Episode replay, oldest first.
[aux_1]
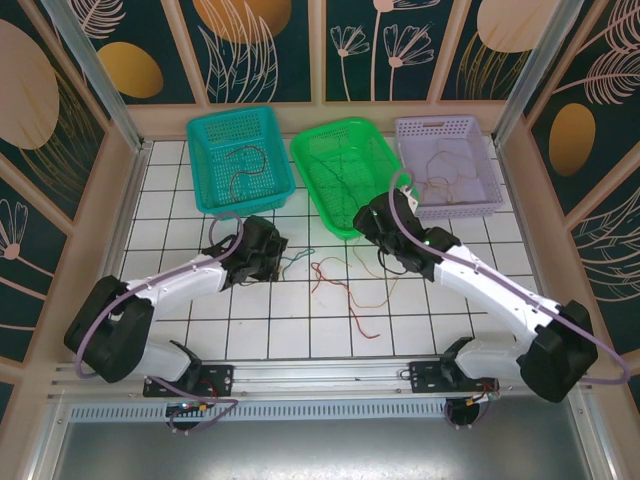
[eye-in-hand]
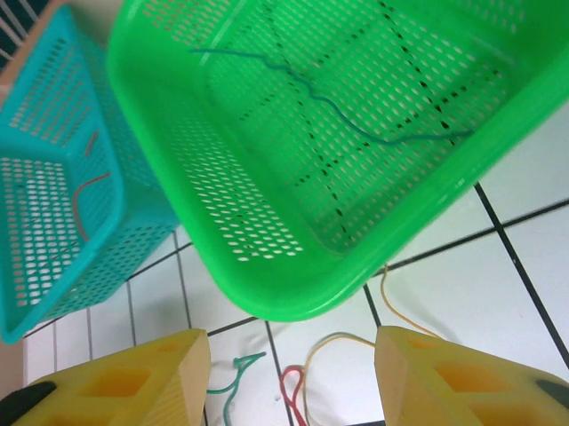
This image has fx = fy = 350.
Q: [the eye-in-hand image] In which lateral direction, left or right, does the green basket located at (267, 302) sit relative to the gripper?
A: Left
